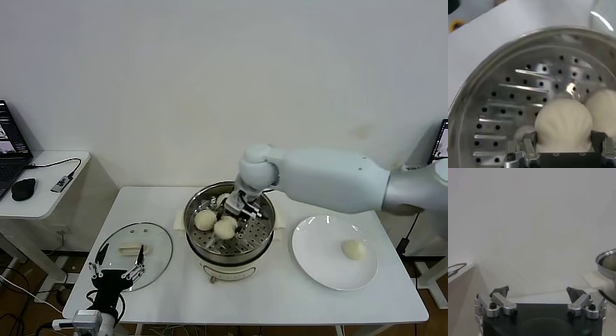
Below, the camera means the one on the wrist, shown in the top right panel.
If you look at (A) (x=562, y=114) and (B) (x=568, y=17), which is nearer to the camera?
(A) (x=562, y=114)

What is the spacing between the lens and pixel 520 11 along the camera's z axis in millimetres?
442

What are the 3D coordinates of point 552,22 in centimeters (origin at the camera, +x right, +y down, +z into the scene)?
(5.2, -15.0, 45.5)

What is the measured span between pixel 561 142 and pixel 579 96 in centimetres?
10.1

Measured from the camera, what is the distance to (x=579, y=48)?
28.6 cm

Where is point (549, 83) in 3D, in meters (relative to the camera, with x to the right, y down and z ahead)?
(0.027, 0.000, 0.281)

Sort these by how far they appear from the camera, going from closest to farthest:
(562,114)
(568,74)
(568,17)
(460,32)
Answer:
(562,114) < (568,74) < (460,32) < (568,17)

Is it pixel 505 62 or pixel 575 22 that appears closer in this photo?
pixel 505 62

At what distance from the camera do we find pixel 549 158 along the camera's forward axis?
0.503 ft

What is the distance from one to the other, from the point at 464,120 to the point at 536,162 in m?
0.14

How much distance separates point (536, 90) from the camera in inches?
10.87

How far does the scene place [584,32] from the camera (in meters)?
0.21

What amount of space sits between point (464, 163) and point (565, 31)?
0.689 feet

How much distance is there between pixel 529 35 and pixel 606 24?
359mm

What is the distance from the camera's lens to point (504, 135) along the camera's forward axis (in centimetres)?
26.3

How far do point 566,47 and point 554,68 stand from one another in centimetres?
3.8

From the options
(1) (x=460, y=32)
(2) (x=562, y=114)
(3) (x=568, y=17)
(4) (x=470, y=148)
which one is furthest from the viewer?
(3) (x=568, y=17)

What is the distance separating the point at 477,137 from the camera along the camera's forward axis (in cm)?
25.4

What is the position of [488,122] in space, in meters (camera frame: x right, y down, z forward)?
(-0.060, 0.054, 0.259)

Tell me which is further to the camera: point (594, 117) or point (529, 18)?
point (529, 18)

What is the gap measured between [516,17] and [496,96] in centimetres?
24.5

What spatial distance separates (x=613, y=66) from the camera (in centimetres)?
28.3

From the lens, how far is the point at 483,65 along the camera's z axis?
192 mm
